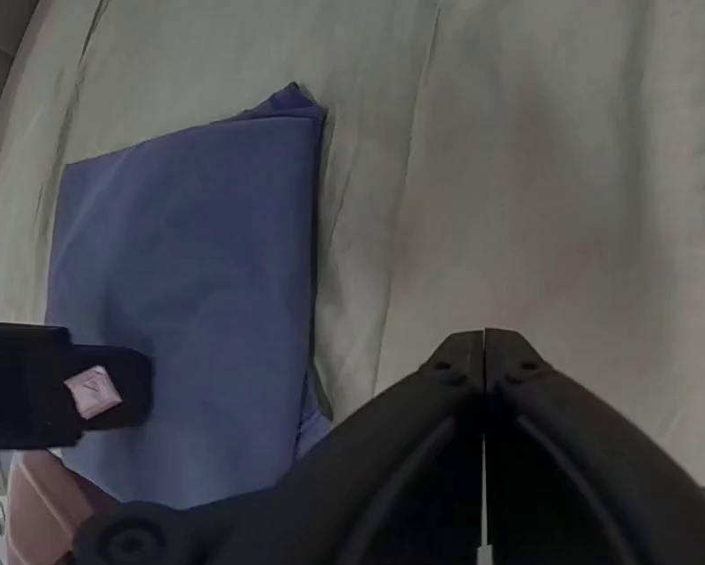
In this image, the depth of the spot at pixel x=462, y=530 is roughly 0.090 meters.
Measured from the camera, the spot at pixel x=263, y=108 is 0.260 meters away.
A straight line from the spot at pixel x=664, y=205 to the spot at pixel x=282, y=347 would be 0.159 meters long.
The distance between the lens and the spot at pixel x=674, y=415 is 0.134 meters.
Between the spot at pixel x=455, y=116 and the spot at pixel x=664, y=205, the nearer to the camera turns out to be the spot at pixel x=664, y=205.
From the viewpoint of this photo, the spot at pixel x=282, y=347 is 0.219 meters away.
